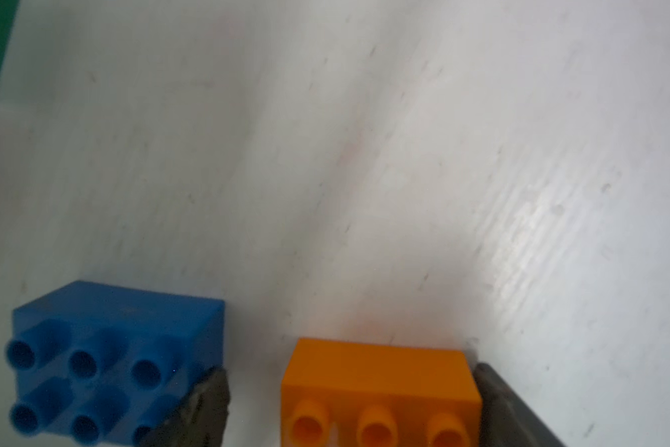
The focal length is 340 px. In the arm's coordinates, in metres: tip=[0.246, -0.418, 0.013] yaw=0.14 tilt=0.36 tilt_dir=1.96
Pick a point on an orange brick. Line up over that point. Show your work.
Orange brick: at (378, 390)
Spot straight below the gripper: (352, 381)
Gap right in the picture ≈ 0.007 m
Gap up in the picture ≈ 0.009 m, ignoring height (the point only appears below the landing spot because of the viewpoint)
Picture right, in the arm's axes = (cos(yaw), sin(yaw)) = (cos(0.14), sin(0.14)) = (0.990, 0.140)
Picture up, in the arm's axes = (-sin(yaw), cos(yaw)) = (-0.140, 0.990)
Move = gap right · picture right + gap up · picture up = 0.007 · (0.990, 0.140) + 0.009 · (-0.140, 0.990) = (0.006, 0.010) m
Target = tip + move = (0.246, -0.418) + (0.006, 0.010) = (0.252, -0.408) m
Distance to move = √(0.006² + 0.010²) = 0.012 m
Lined up before the move (within 0.02 m)? 0.012 < 0.02, so yes
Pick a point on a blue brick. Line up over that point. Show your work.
Blue brick: at (110, 364)
Spot straight below the gripper: (352, 381)
Gap right in the picture ≈ -0.058 m
Gap up in the picture ≈ 0.013 m
Picture right, in the arm's axes = (cos(yaw), sin(yaw)) = (cos(0.14), sin(0.14)) = (0.990, 0.140)
Picture up, in the arm's axes = (-sin(yaw), cos(yaw)) = (-0.140, 0.990)
Move = gap right · picture right + gap up · picture up = -0.058 · (0.990, 0.140) + 0.013 · (-0.140, 0.990) = (-0.059, 0.005) m
Target = tip + move = (0.246, -0.418) + (-0.059, 0.005) = (0.187, -0.413) m
Distance to move = √((-0.059)² + 0.005²) = 0.059 m
Lined up before the move (within 0.02 m)? 0.059 ≥ 0.02, so no
